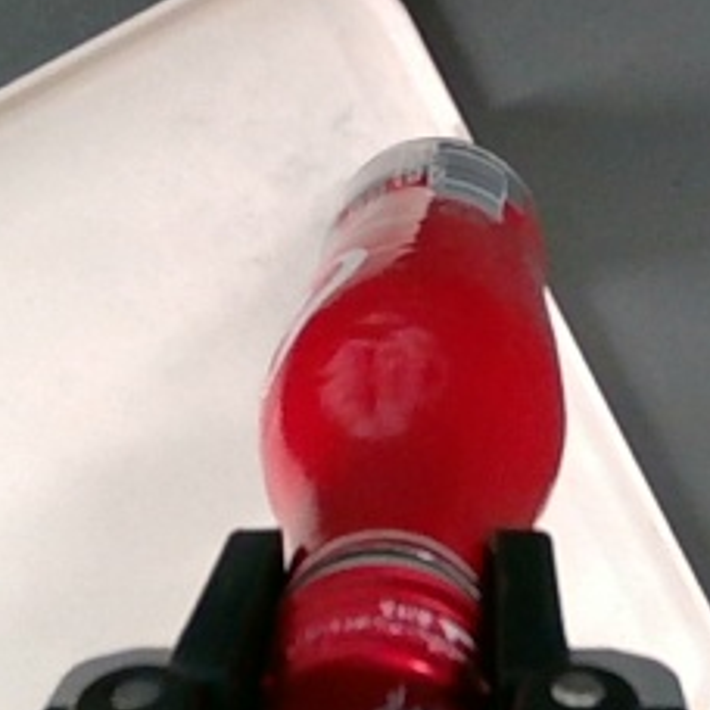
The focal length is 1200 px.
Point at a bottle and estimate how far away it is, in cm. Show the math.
Pixel: (409, 390)
Edges: (262, 457), (534, 523)
Size in pixels = √((534 - 262)² + (523 - 457)²) = 280 px
Real size ≈ 4.1 cm
Depth = focal length × real size / size in pixels = 1200 × 4.1 / 280 = 17.6 cm
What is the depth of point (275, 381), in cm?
18.4
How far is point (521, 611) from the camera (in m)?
0.127
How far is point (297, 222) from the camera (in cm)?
33.3
